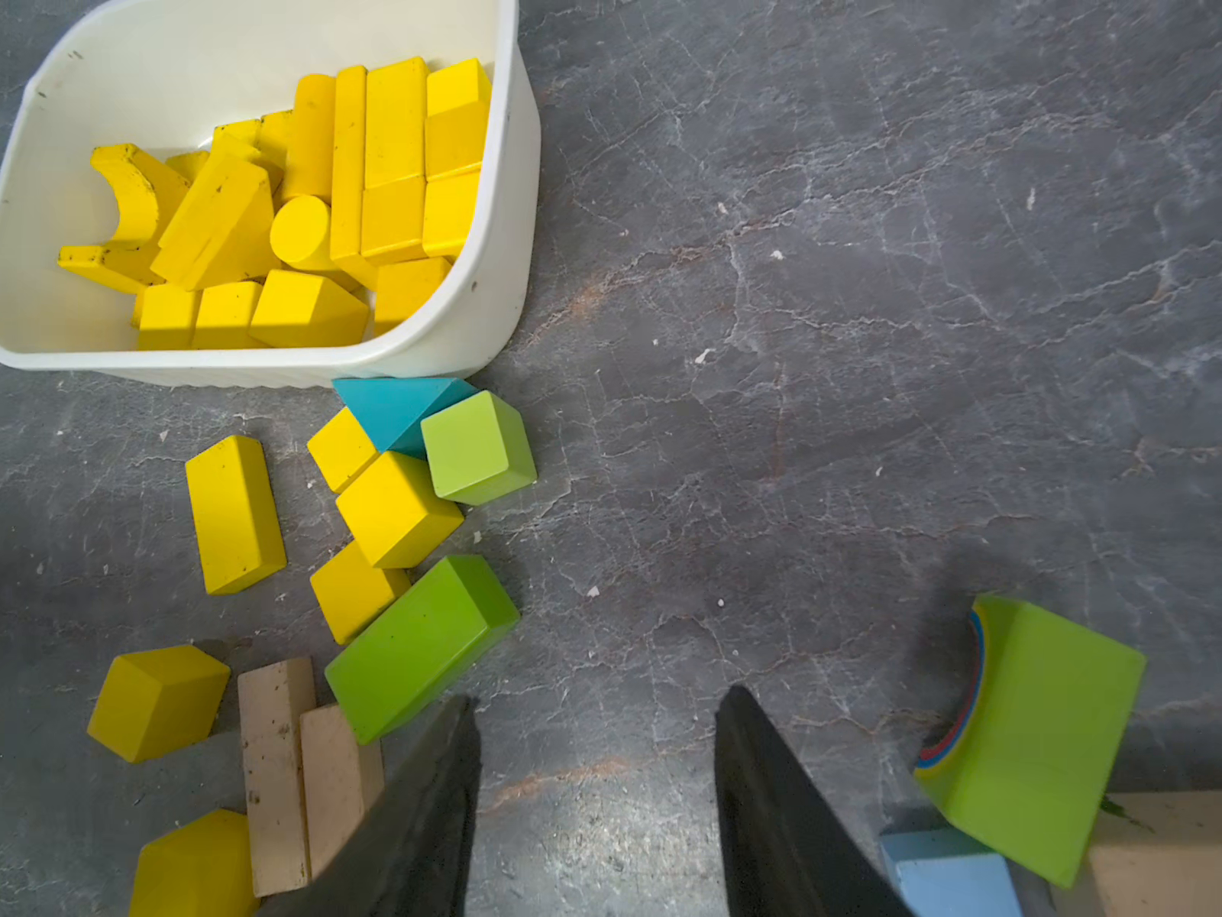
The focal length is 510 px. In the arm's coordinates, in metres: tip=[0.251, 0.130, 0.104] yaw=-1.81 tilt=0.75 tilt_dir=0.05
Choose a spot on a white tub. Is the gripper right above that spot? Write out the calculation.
White tub: pixel (504, 301)
Where the gripper would land: (661, 662)
Gap right in the picture ≈ -0.053 m
Gap up in the picture ≈ 0.123 m
Picture right, in the arm's axes = (cos(yaw), sin(yaw)) = (cos(-1.81), sin(-1.81)) = (-0.237, -0.972)
Picture up, in the arm's axes = (-sin(yaw), cos(yaw)) = (0.972, -0.237)
Move = gap right × picture right + gap up × picture up = -0.053 × (-0.237, -0.972) + 0.123 × (0.972, -0.237) = (0.132, 0.022) m
New position = tip + move = (0.251, 0.130) + (0.132, 0.022) = (0.383, 0.152) m
Distance to move = √(0.132² + 0.022²) = 0.134 m
Lined up (within 0.02 m)? 0.134 ≥ 0.02, so no
